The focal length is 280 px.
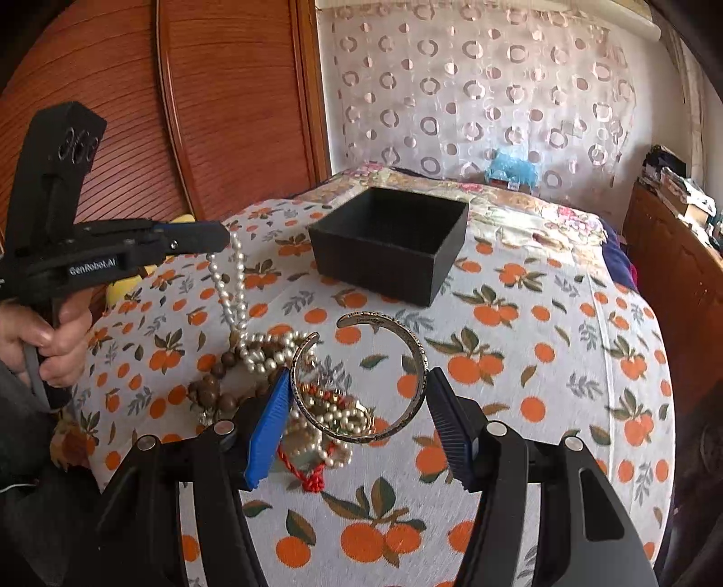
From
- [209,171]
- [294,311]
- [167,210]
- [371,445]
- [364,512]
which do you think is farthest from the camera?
[209,171]

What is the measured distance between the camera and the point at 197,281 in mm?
318

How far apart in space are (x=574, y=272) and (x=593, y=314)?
72 millimetres

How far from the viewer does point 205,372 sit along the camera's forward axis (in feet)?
0.698

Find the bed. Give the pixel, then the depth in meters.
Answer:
(564, 342), 0.199 meters

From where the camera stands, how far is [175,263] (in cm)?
36.3

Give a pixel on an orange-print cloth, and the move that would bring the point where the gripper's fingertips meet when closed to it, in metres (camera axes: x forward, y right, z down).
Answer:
[533, 361], offset (0.063, 0.140, 0.010)

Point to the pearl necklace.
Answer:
(232, 289)

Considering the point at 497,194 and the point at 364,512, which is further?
the point at 497,194

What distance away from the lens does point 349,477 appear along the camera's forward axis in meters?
0.147

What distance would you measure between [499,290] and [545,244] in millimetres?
820

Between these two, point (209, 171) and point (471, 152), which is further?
point (471, 152)

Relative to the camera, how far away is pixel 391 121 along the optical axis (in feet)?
5.905

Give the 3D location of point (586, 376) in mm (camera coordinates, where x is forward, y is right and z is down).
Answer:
(170, 190, 61)

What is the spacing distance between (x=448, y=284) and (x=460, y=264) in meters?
0.040

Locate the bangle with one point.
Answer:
(406, 339)

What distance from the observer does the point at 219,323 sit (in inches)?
10.09

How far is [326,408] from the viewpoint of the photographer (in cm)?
17.1

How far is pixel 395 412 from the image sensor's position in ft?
0.584

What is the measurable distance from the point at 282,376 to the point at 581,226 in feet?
4.527

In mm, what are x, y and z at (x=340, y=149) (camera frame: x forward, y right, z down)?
(2146, -174, -1343)
